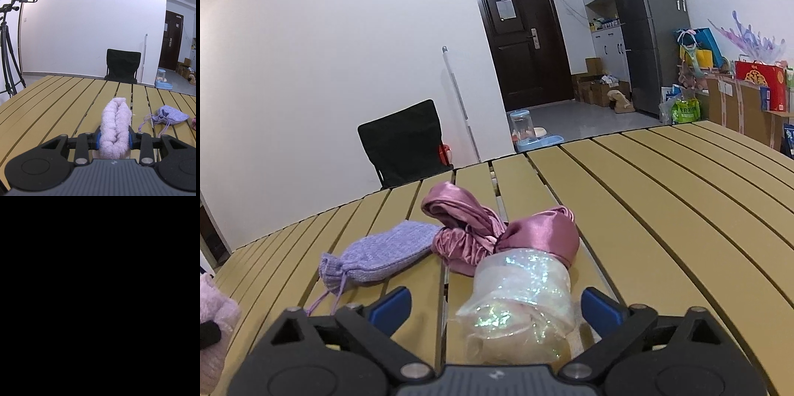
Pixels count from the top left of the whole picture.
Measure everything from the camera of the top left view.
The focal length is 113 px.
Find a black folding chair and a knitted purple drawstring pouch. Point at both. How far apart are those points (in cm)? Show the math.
Black folding chair: pixel (123, 66), depth ≈ 116.7 cm
Knitted purple drawstring pouch: pixel (171, 116), depth ≈ 26.0 cm
Difference across the image ≈ 41.2 cm
Depth difference = 116.7 - 26.0 = 90.7 cm
Distance = √(difference across the image² + depth difference²) = √(41.2² + 90.7²) = 99.6 cm
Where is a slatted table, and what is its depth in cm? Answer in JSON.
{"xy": [55, 105], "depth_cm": 31.1}
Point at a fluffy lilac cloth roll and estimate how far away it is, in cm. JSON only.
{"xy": [115, 123], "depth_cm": 13.1}
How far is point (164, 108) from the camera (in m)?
0.305
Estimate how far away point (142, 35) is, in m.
1.368
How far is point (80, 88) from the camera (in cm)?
43.0
